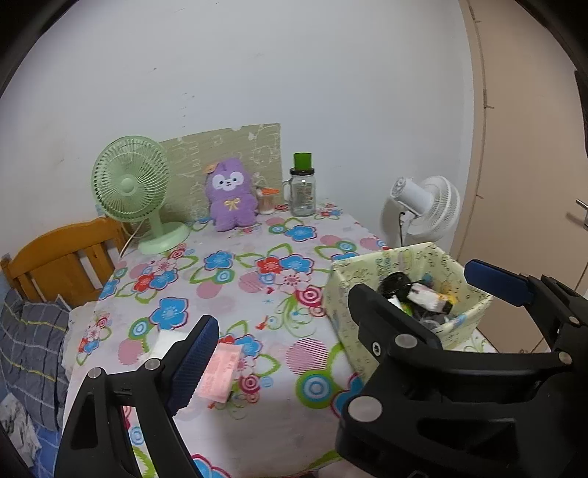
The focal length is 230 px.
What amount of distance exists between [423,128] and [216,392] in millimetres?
1121

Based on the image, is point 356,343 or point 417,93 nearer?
point 356,343

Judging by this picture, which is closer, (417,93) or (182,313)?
(182,313)

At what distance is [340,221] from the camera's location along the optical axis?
634 mm

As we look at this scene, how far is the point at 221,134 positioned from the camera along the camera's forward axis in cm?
59.6

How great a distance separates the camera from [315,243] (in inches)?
20.99

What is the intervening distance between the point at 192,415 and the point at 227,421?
4.6cm

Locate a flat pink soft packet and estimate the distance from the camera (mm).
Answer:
(220,371), 256 mm

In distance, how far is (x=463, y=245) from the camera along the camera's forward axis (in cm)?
107.3

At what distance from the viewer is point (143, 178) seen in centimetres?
39.9

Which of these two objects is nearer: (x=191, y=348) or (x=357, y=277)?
(x=191, y=348)

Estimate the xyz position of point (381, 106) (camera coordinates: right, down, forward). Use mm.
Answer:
(323, -571, 677)

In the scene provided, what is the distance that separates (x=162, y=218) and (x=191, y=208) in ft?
0.356

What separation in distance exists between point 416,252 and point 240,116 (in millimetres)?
614

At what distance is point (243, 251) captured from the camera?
1.696 feet

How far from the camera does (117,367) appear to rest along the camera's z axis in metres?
0.244

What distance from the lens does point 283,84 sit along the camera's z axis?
56.1 cm

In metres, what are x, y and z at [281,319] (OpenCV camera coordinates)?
(-0.024, 0.097, 0.343)
